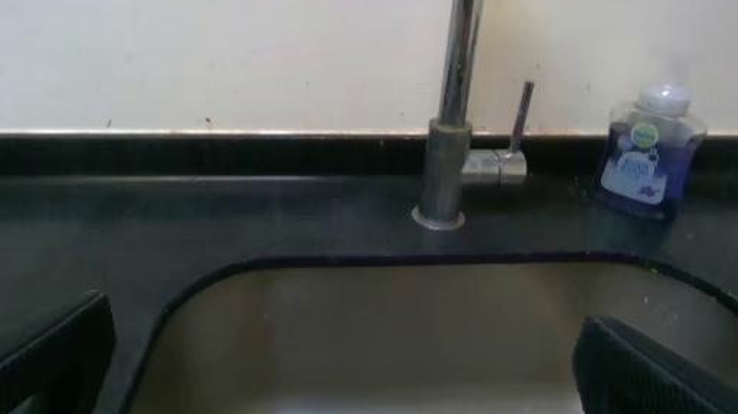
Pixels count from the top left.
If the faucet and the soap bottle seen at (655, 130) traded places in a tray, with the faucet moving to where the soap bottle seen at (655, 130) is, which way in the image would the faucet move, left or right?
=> right
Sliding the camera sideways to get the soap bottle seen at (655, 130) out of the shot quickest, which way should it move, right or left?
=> left
